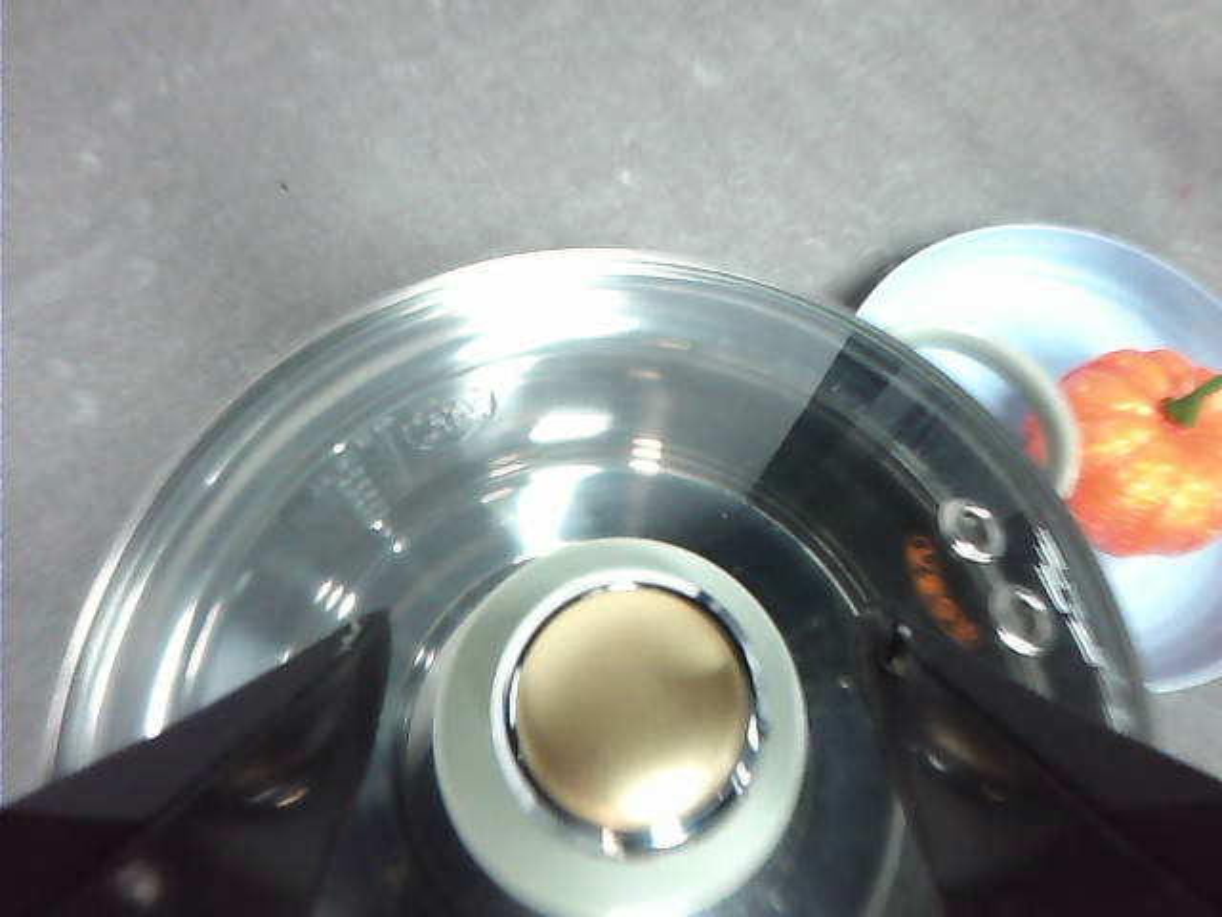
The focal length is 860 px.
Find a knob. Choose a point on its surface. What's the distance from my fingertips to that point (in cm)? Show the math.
Where the fingertips would meet: at (624, 635), depth ≈ 13.3 cm
Knob: at (631, 717), depth ≈ 13.9 cm
Forward = object depth - fingertip depth = 13.9 - 13.3 = 0.6 cm
Right of the fingertips ≈ 0.1 cm
Down from the fingertips ≈ 1.4 cm
Distance = √(forward² + right² + down²) = √(0.6² + 0.1² + 1.4²) = 1.5 cm
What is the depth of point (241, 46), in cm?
42.7
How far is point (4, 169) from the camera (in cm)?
39.6
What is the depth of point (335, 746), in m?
0.11
